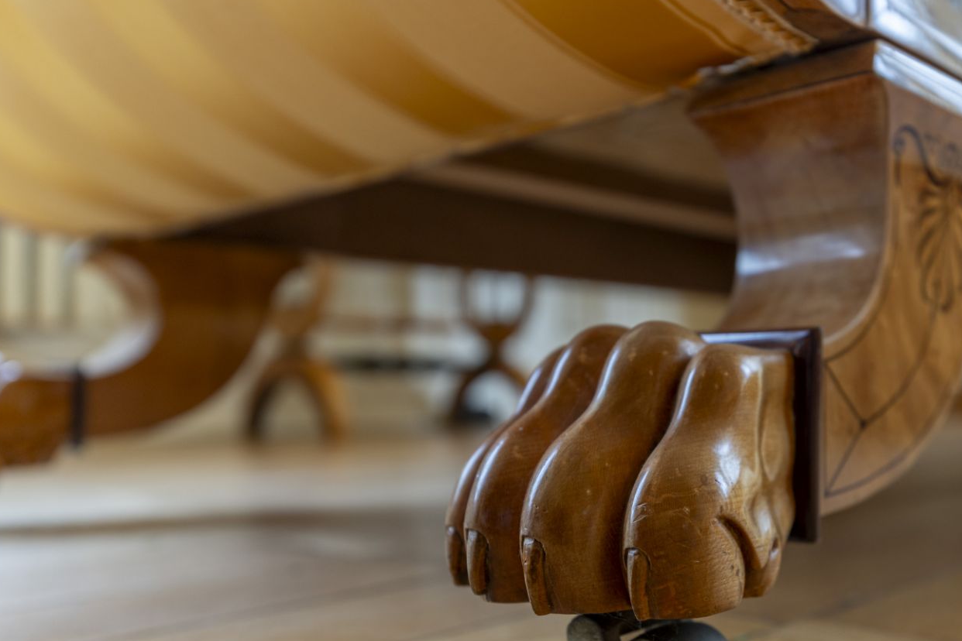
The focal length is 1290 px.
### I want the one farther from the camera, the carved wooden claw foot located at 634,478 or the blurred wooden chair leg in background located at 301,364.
The blurred wooden chair leg in background

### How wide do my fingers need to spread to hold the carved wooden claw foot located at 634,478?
Roughly 0.081 meters

